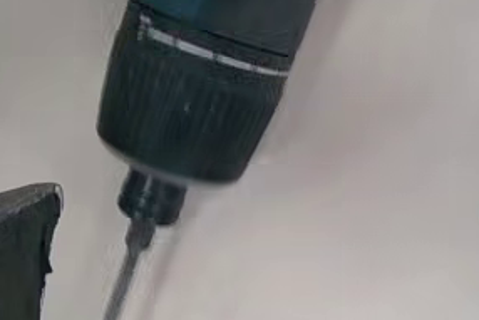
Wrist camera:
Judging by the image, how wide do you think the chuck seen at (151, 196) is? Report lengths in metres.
0.014 metres

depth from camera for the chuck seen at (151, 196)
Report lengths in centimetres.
15.1 centimetres

